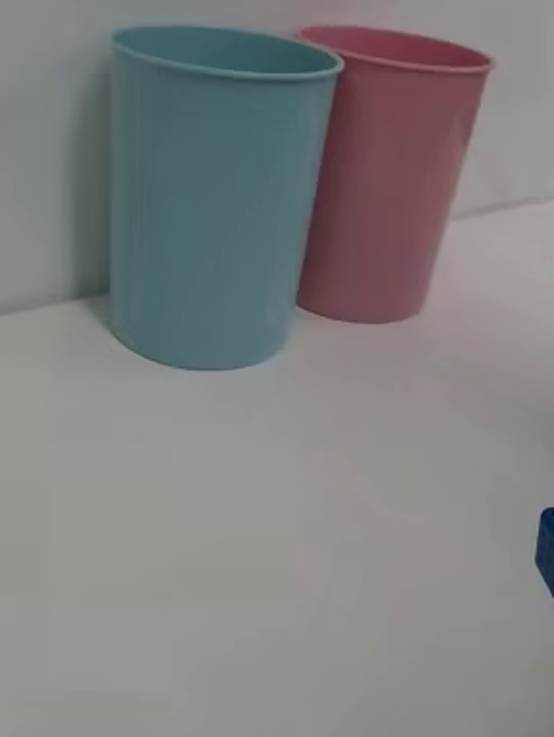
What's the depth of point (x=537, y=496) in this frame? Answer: ~50 centimetres
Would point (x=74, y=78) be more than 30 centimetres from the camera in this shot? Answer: Yes
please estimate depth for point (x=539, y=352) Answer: ~67 centimetres
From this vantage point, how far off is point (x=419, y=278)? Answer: ~67 centimetres
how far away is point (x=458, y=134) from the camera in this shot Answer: ~60 centimetres
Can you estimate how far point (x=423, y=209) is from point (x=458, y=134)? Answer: ~7 centimetres
